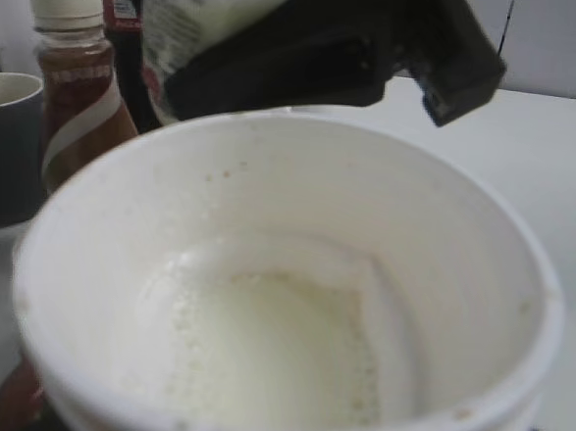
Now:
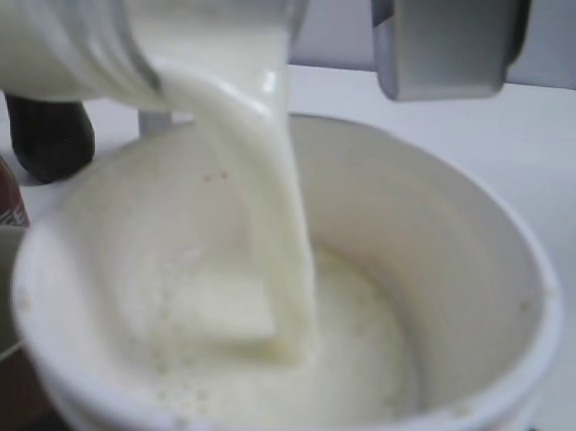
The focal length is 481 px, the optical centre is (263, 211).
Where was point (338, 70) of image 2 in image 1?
[408, 78]
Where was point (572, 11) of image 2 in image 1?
out of view
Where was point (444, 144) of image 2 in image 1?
[519, 152]
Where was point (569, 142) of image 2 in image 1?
out of view
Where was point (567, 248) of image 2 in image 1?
out of view
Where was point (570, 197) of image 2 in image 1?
out of view
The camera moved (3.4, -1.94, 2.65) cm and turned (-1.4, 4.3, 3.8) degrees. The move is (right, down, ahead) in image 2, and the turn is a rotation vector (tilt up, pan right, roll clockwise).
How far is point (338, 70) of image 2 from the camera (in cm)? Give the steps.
Match in image 1: (408, 78)
Lens distortion: small
Corrected for the turn = (408, 78) rotated by (1.4, -4.3, -3.8) degrees = (361, 60)
Parallax in x = 361 - 338 = 23 px
Pixels from centre = 361 - 263 = 98 px
Depth = (focal length * move right - pixels from centre * move ahead) / parallax = (481 * 3.4 - 98 * 2.65) / 23 = (1635.4 - 259.7) / 23 = 1375.7 / 23 = 59.8 cm
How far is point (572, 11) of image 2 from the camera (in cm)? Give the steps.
Match in image 1: out of view, so can't triangulate
Depth by eye: about 50.3 cm
